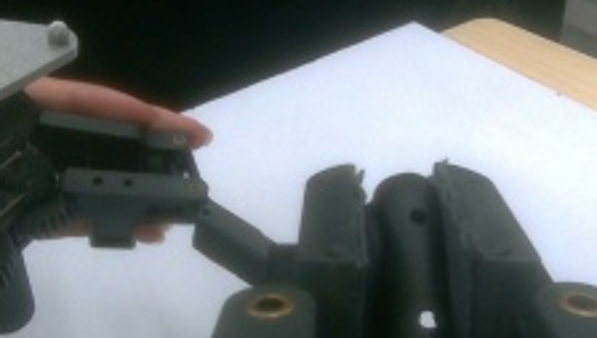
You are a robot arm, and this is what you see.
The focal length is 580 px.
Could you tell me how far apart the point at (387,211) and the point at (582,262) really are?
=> 269mm
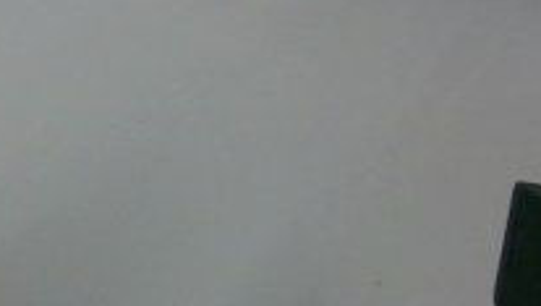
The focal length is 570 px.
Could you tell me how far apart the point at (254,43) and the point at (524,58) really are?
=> 129mm
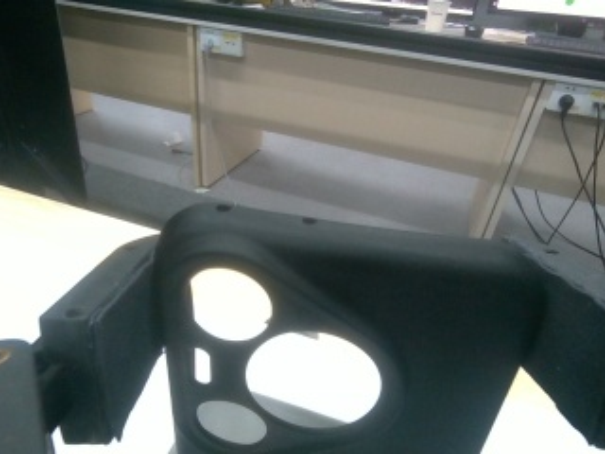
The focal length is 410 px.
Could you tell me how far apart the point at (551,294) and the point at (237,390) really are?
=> 69mm
